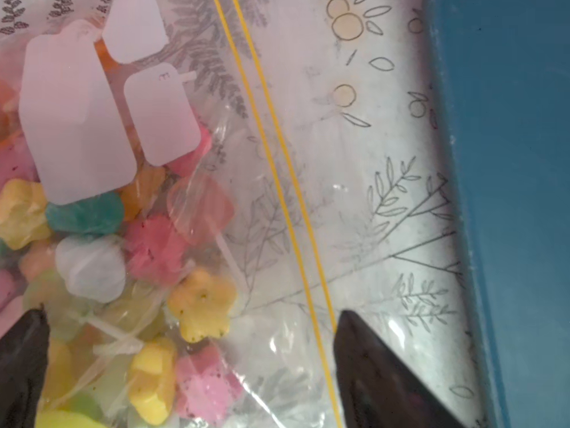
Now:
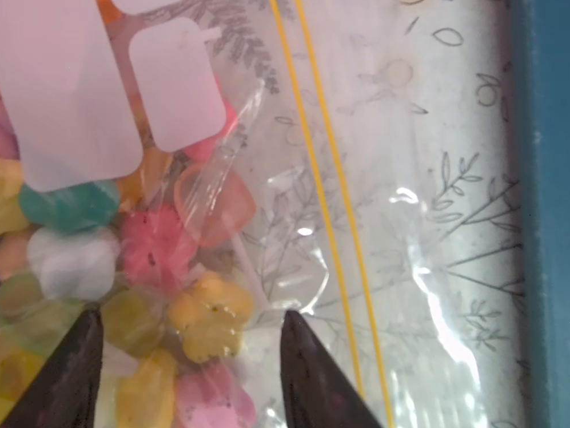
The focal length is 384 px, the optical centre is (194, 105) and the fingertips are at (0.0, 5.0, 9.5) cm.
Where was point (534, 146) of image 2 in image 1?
[451, 147]
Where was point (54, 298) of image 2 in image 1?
[78, 295]
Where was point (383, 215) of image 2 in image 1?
[340, 213]
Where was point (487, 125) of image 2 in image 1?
[420, 132]
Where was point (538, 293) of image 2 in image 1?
[468, 268]
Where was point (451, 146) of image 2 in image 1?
[392, 152]
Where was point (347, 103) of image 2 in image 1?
[304, 122]
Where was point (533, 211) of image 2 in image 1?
[457, 199]
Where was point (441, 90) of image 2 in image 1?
[380, 107]
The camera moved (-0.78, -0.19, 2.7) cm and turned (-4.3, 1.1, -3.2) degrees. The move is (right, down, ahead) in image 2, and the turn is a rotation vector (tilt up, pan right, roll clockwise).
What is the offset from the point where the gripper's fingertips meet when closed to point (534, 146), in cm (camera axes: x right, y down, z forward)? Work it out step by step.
In image 1: (451, 147)
Lens distortion: small
Without the rotation = (451, 147) rotated by (4.3, -1.1, 3.2) degrees = (437, 131)
Disparity in x = 437 - 534 = -97 px
Pixels from centre = 437 - 194 = 243 px
Depth = (focal length * move right - pixels from centre * move ahead) / disparity = (384 * (-0.78) - 243 * 2.7) / (-97) = (-299.52 - 656.1) / (-97) = -955.62 / (-97) = 9.9 cm
Right of the camera = (x - centre x) * depth / focal length = (534 - 194) * 9.9 / 384 = 8.8 cm
Down from the camera = (y - centre y) * depth / focal length = (146 - 105) * 9.9 / 384 = 1.1 cm
From the fingertips = (right, down, depth) - fingertips = (8.8, 1.1, 9.9) - (0.0, 5.0, 9.5) = (8.8, -3.9, 0.4) cm
Between the fingers? no
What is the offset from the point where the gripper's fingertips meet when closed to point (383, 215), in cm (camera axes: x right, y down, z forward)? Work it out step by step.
In image 1: (340, 213)
Lens distortion: small
Without the rotation = (340, 213) rotated by (4.3, -1.1, 3.2) degrees = (324, 189)
Disparity in x = 324 - 383 = -59 px
Pixels from centre = 324 - 194 = 130 px
Depth = (focal length * move right - pixels from centre * move ahead) / disparity = (384 * (-0.78) - 130 * 2.7) / (-59) = (-299.52 - 351) / (-59) = -650.52 / (-59) = 11.0 cm
Right of the camera: about 5.4 cm
Down from the camera: about 3.0 cm
From the fingertips = (right, down, depth) - fingertips = (5.4, 3.0, 11.0) - (0.0, 5.0, 9.5) = (5.4, -2.0, 1.5) cm
Between the fingers? no
